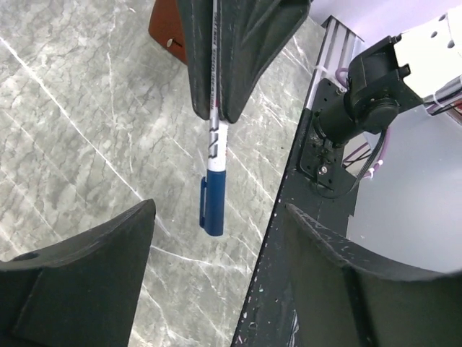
1. What's the depth to the marker?
approx. 15.5 centimetres
2. How much do the fingers need to go left or right to get in line with the marker?
0.3 centimetres to the left
